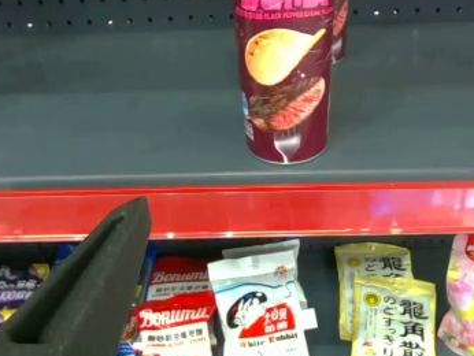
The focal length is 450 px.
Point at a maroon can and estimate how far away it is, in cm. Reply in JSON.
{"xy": [282, 10], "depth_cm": 26.3}
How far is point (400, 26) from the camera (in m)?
0.528
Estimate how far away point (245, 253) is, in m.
0.742
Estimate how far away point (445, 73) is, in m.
0.446
